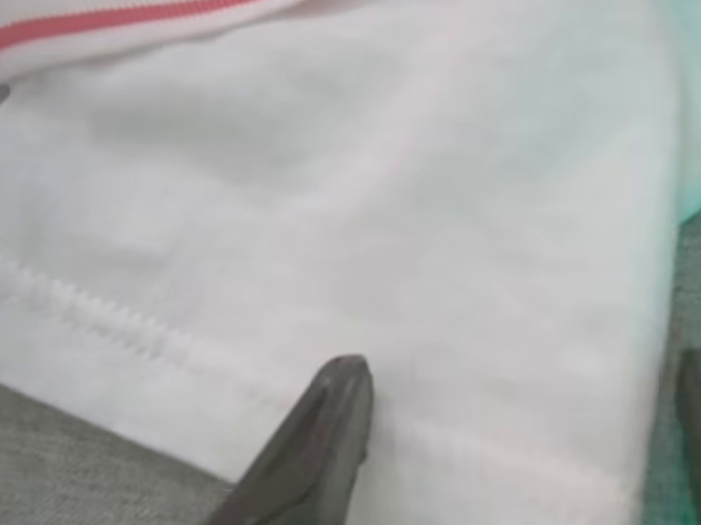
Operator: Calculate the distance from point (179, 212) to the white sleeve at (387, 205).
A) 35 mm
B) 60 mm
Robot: A)
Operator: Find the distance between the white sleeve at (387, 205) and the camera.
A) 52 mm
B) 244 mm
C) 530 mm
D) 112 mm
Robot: D)
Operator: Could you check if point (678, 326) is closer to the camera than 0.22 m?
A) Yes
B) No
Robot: A)
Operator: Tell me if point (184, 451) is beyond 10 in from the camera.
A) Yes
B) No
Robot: B)
